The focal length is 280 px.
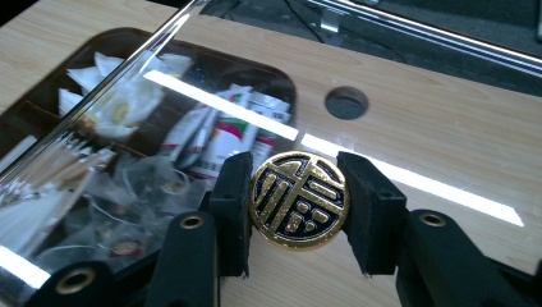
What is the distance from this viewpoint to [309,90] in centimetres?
33.0

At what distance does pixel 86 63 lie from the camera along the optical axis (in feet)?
1.013

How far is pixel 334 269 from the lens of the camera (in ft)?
0.758

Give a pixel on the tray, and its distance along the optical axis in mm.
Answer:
(38,114), 282 mm

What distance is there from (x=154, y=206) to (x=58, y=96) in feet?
0.608

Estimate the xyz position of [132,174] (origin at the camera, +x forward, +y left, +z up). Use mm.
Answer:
(226, 113, -17)

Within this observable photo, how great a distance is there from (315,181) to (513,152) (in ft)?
0.962

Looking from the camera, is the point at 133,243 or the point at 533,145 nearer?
the point at 133,243

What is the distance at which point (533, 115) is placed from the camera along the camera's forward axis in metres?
0.290

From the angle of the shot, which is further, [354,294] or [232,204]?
[354,294]

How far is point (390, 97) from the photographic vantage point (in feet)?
1.038

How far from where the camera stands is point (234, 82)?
0.299 metres

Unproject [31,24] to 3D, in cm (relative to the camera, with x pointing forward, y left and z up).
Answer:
(44.0, 38.0, 20.4)

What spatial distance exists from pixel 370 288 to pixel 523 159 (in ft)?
0.654

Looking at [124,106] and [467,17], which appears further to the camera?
[467,17]

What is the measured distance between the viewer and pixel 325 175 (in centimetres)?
8.4

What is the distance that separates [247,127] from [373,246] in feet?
0.612

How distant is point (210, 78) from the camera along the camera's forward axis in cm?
30.6

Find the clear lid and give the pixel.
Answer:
[128, 77]
